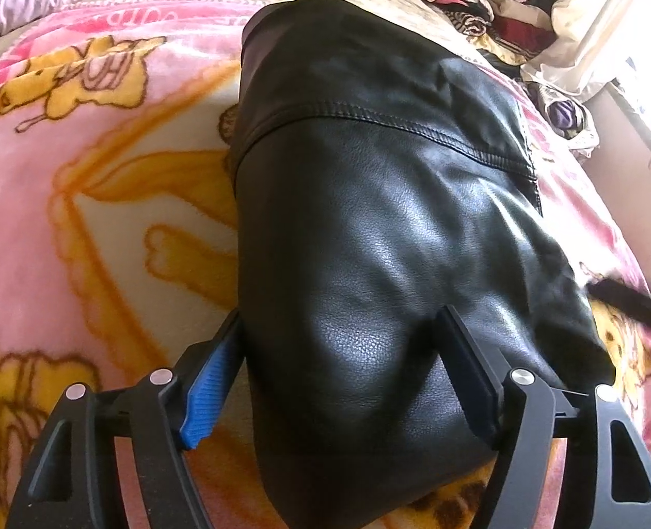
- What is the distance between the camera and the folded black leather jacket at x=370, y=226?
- 4.4 inches
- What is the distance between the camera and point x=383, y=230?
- 4.5 inches
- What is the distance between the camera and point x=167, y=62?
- 10.2 inches
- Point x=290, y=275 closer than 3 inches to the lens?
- no
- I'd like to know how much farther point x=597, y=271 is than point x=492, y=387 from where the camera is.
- 9.0 inches
